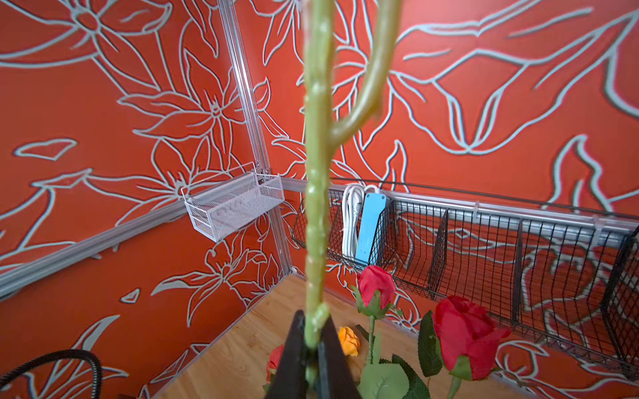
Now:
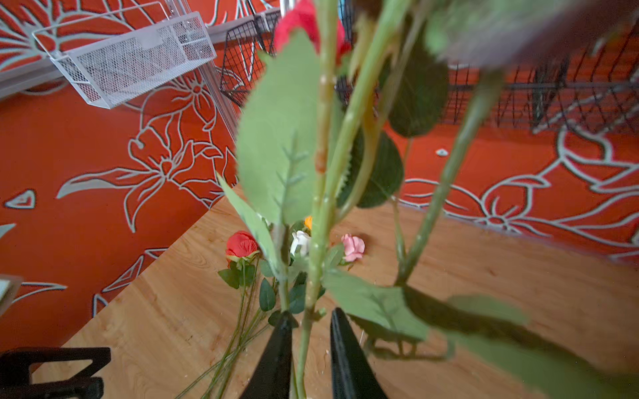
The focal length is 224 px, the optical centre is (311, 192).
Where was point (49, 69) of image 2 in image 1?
[181, 208]
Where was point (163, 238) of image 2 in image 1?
[207, 334]
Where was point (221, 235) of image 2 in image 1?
[260, 341]
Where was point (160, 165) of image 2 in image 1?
[222, 269]
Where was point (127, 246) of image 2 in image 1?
[180, 340]
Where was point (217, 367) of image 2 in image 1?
out of view
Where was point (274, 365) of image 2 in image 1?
on the gripper
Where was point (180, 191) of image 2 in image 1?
[229, 291]
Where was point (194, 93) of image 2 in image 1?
hidden
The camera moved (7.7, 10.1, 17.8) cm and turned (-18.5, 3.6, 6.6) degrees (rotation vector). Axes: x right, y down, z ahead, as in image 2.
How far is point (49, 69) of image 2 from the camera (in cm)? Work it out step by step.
In image 1: (181, 208)
Lens distortion: small, but non-square pixels can throw off triangulation
Depth by eye ≈ 41.6 cm
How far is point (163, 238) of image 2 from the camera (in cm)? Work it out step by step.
In image 1: (207, 334)
Lens distortion: small, but non-square pixels can throw off triangulation
Depth by eye ≈ 66.8 cm
